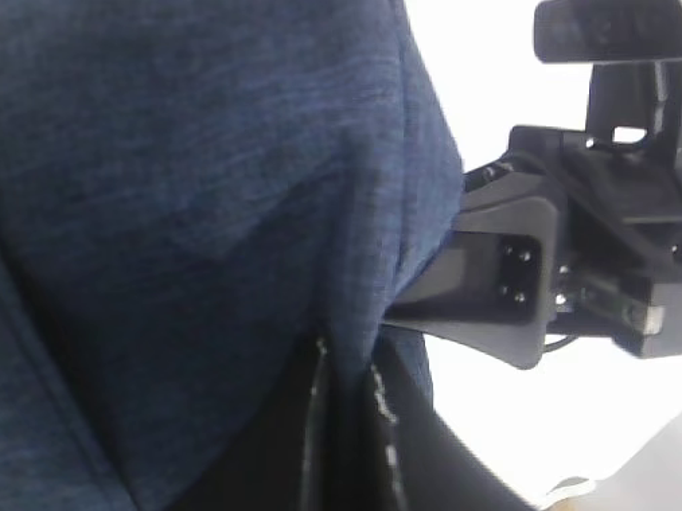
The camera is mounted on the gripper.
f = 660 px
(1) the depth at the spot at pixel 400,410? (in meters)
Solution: 0.091 m
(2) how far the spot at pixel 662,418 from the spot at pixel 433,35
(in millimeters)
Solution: 382 mm
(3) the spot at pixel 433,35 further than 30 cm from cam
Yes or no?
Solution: yes
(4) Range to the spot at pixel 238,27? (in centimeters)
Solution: 11.1 cm
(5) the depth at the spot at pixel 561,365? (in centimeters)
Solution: 51.3 cm
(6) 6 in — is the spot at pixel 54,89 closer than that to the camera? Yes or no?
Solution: yes
